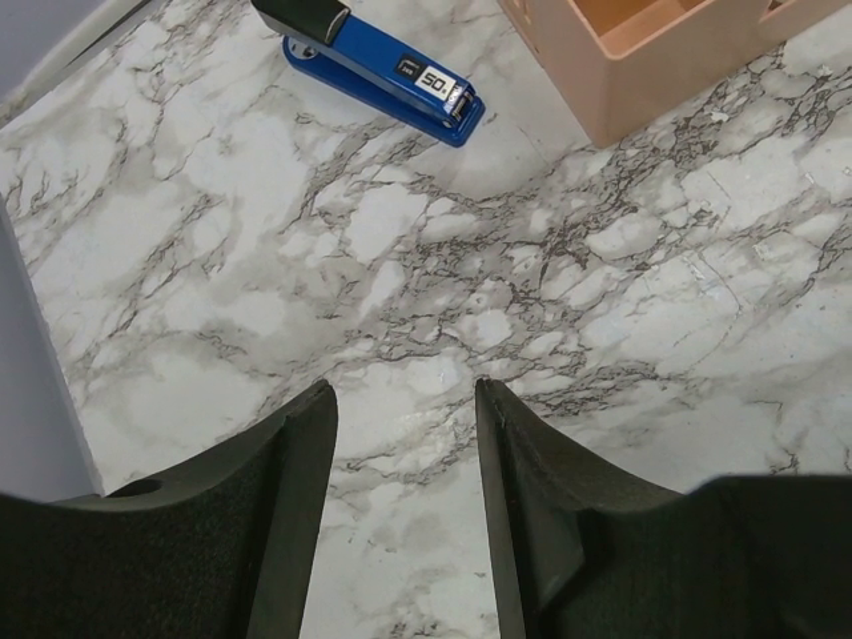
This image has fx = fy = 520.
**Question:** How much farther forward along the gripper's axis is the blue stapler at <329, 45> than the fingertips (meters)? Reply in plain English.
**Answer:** Measured along the approach axis, the fingertips are short of the blue stapler at <329, 45> by 0.233 meters.

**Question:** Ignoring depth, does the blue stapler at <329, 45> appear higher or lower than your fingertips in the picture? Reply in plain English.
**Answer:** In the picture, the blue stapler at <329, 45> appears higher than the fingertips.

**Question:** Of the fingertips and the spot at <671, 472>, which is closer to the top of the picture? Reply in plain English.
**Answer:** The fingertips are nearer the top of the picture than the spot at <671, 472>.

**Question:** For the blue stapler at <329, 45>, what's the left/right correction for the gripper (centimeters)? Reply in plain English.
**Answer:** The left-right offset of the blue stapler at <329, 45> with respect to the end effector is 4.9 centimeters left.

